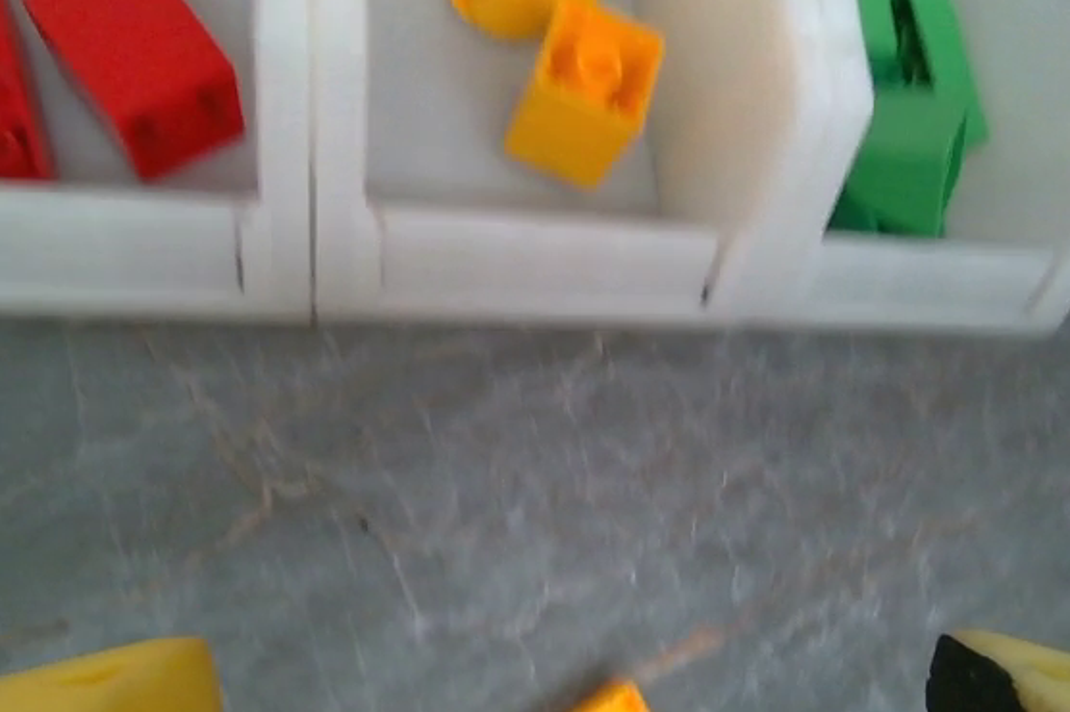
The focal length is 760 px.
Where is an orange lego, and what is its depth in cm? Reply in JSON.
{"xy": [585, 104], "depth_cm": 20.7}
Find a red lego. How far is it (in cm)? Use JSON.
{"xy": [118, 25], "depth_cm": 18.1}
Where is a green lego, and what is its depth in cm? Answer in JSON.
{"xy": [909, 160], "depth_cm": 22.4}
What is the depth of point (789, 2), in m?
0.183
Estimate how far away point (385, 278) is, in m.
0.183
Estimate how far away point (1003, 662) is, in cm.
7.8
